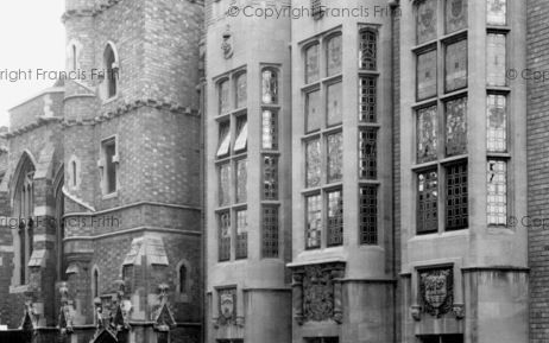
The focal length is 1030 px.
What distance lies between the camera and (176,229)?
26.9 metres

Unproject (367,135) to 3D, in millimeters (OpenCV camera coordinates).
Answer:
(1842, -703, 20424)

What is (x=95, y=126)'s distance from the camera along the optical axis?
29.4 meters

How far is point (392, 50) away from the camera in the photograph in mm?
20456

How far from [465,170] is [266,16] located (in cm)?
713

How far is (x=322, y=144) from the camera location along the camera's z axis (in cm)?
2117

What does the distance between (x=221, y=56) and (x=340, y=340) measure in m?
7.79

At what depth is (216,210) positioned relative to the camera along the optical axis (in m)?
24.3

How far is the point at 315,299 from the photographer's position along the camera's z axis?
20789 mm

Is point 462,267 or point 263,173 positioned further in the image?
point 263,173

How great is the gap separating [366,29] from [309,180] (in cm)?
335

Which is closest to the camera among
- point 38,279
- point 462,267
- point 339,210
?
point 462,267

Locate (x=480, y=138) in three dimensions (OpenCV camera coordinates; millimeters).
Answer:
(3477, -562, 17381)

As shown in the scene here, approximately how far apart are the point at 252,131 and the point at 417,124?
518cm

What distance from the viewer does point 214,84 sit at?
80.9 feet

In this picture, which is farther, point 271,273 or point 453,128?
point 271,273

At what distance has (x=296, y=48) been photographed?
21.9 m

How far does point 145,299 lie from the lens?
25.9 m

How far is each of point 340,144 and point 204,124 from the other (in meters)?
6.65

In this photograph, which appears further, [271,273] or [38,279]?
[38,279]

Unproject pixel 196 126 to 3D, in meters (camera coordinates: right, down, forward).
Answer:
(-2.08, -1.20, 27.89)

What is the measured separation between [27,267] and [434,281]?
17735mm

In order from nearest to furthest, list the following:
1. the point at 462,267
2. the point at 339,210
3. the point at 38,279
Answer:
the point at 462,267, the point at 339,210, the point at 38,279
